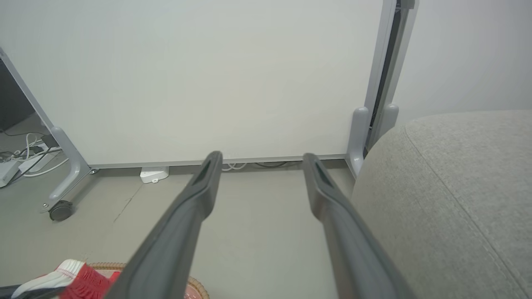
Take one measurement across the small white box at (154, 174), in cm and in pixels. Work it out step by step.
Physical size: about 9.7 cm
Edges: (140, 175), (168, 174)
Size in the image = sqrt((168 - 140)^2 + (175 - 174)^2) = 28 px
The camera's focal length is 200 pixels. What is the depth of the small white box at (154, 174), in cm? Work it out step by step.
Depth = focal length * physical size / size in the image = 200 * 9.7 / 28 = 69.3 cm
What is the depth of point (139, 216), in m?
0.616
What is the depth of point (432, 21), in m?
0.432
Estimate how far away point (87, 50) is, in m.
0.491
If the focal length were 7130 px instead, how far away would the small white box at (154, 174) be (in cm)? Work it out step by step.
Depth = focal length * physical size / size in the image = 7130 * 9.7 / 28 = 2470.0 cm
